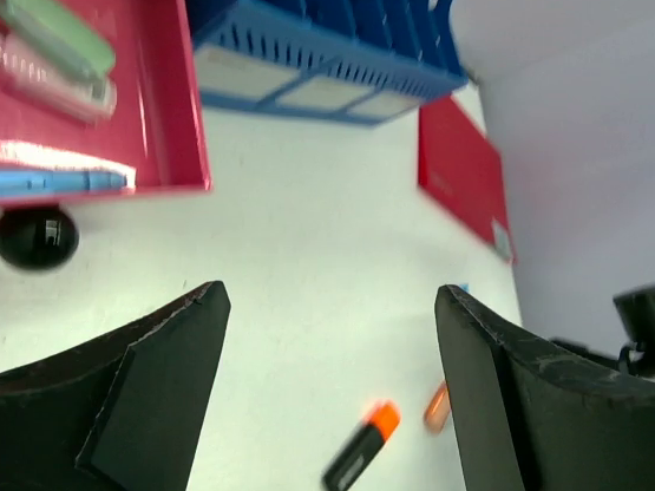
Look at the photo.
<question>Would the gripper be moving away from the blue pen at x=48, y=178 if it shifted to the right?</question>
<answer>Yes</answer>
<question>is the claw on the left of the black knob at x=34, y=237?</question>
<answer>No</answer>
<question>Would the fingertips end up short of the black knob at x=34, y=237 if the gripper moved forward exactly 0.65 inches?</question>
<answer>Yes</answer>
